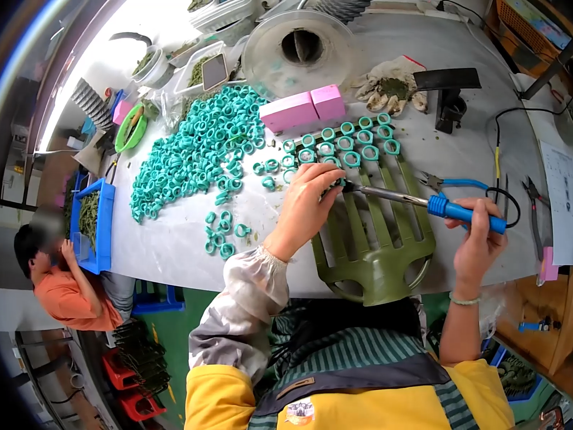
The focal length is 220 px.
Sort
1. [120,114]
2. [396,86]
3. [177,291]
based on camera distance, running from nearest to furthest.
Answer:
[396,86], [120,114], [177,291]

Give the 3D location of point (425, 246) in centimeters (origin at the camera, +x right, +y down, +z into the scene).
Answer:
(21.8, 4.8, 29.5)

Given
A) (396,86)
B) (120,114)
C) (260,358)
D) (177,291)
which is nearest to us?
(260,358)

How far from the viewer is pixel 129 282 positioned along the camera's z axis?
2.901 feet

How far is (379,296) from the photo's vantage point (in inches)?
11.21

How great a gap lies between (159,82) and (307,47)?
62.7 centimetres

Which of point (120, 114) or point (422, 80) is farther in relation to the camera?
point (120, 114)

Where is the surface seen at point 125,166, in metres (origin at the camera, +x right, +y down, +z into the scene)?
(-0.676, -0.205, 0.719)

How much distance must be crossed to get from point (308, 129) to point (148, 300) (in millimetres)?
1801

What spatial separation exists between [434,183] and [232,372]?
0.45 meters

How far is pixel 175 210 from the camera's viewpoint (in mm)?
554

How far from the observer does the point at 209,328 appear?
0.937 feet

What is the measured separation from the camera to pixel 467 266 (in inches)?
7.91

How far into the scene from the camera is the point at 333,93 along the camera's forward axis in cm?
36.3

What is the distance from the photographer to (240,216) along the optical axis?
1.541ft

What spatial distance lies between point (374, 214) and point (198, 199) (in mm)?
407

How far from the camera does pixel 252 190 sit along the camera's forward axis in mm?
468

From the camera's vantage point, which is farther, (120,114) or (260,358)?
(120,114)

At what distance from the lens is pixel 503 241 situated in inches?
6.64

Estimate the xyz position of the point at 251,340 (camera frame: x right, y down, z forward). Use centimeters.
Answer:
(-6.3, 20.4, 31.8)

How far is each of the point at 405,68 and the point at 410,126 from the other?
0.521 feet

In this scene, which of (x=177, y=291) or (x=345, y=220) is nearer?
(x=345, y=220)

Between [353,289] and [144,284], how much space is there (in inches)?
68.46
